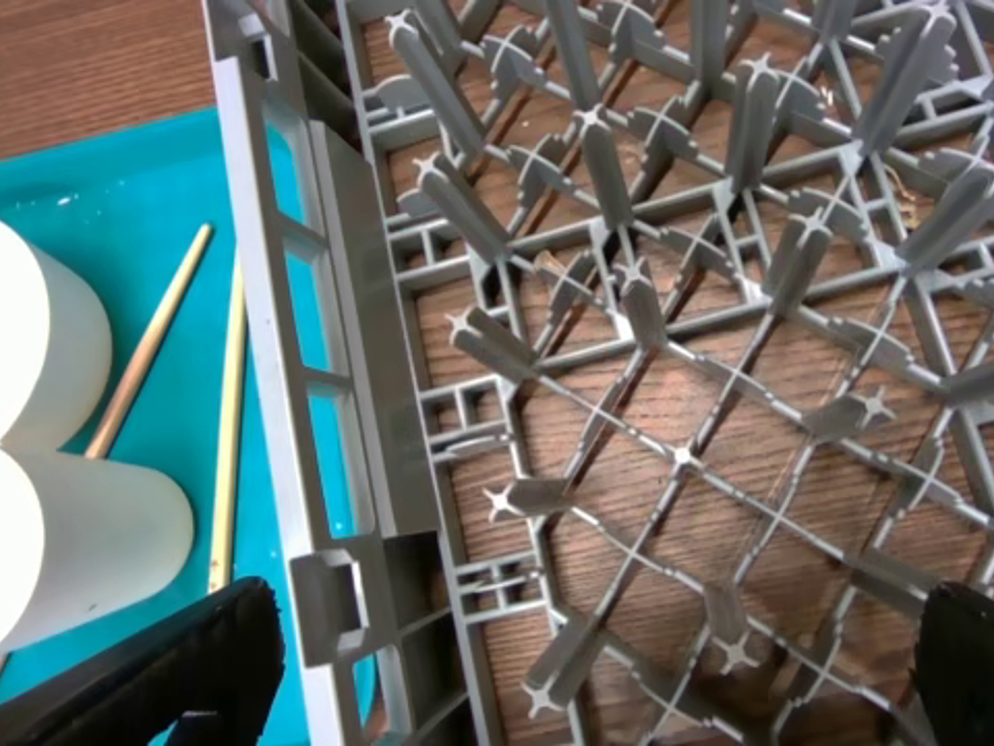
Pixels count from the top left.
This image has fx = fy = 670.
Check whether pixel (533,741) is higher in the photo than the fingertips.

no

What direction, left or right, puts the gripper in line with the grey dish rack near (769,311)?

right

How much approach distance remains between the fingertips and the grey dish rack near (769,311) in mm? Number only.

179

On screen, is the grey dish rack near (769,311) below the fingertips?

no

